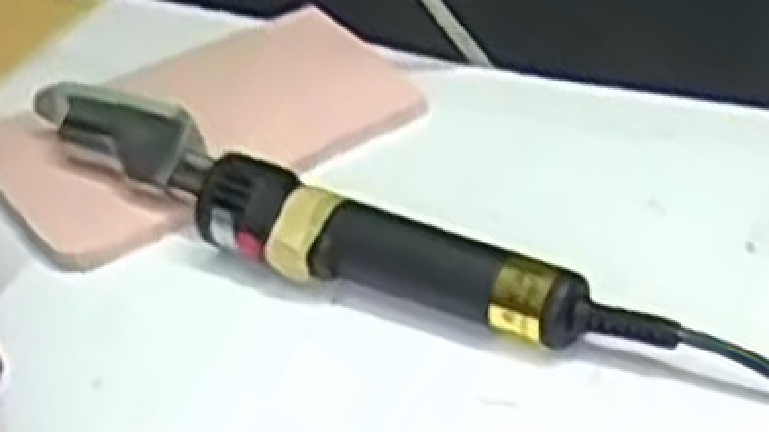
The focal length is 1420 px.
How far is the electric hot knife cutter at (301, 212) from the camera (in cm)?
56.5
